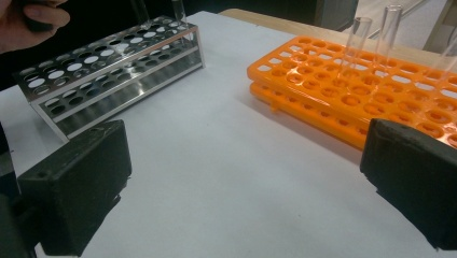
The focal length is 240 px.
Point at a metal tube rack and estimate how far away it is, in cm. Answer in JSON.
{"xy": [83, 94], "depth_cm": 31.2}
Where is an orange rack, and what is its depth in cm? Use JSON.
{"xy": [402, 97], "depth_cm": 22.8}
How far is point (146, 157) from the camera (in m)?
0.275
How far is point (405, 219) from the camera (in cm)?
19.3
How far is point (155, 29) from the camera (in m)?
0.369
